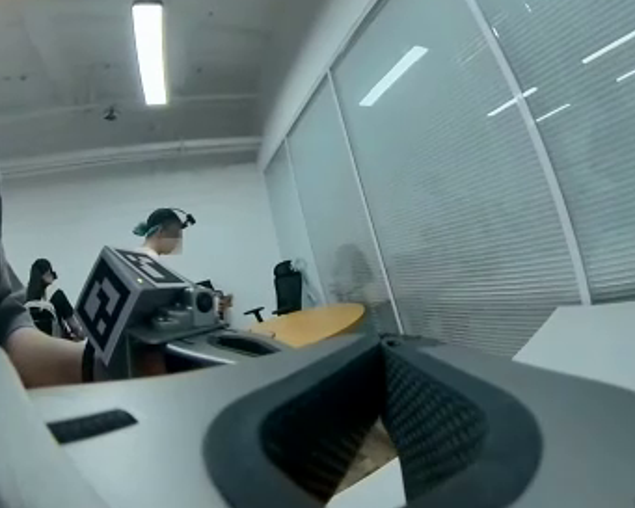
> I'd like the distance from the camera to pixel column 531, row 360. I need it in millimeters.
roughly 578 mm
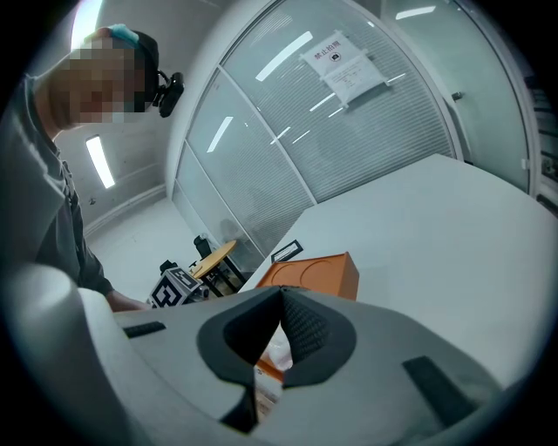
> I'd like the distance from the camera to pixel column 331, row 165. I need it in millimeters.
roughly 848 mm
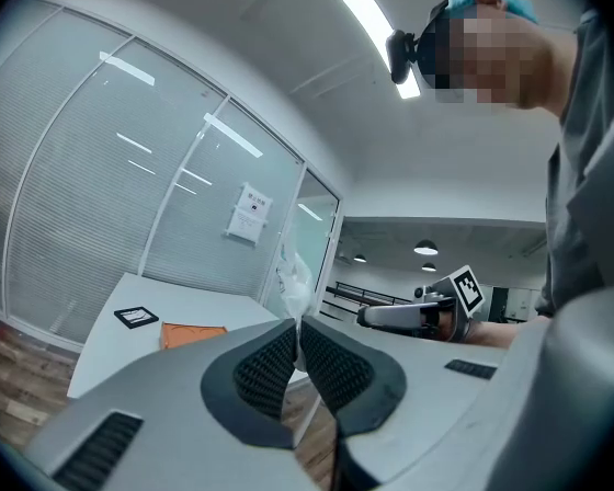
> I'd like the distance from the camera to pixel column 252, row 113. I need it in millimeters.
roughly 1243 mm
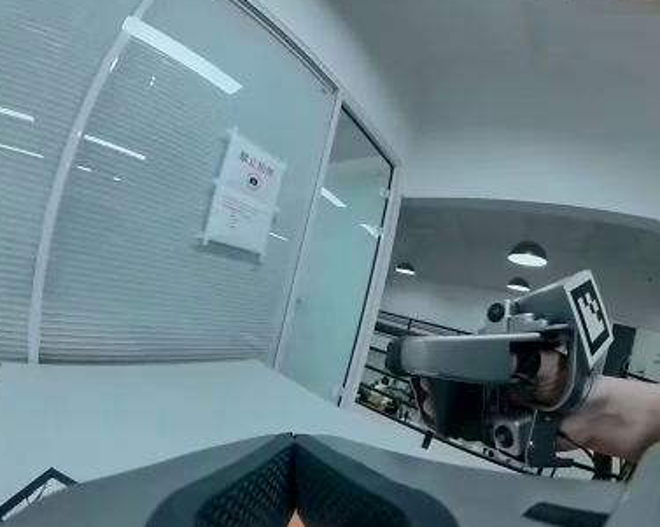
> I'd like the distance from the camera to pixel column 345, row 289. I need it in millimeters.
roughly 1956 mm
